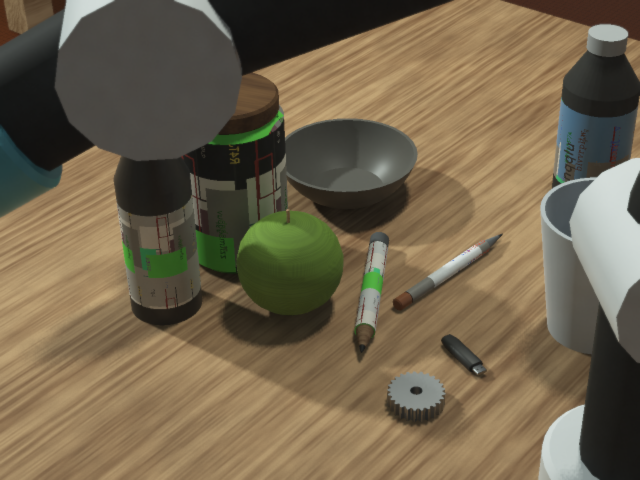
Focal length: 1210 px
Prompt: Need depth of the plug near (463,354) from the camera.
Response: Approximately 82.9 cm

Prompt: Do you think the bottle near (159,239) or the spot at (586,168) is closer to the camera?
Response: The bottle near (159,239)

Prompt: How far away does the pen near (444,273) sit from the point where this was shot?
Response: Approximately 90.3 cm

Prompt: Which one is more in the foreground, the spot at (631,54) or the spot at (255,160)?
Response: The spot at (255,160)

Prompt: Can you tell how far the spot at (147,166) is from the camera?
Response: Approximately 80.5 cm

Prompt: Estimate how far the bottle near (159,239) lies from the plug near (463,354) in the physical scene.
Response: Approximately 22.3 cm

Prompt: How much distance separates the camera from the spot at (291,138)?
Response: Approximately 101.9 cm

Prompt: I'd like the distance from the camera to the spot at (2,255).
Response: Approximately 94.9 cm

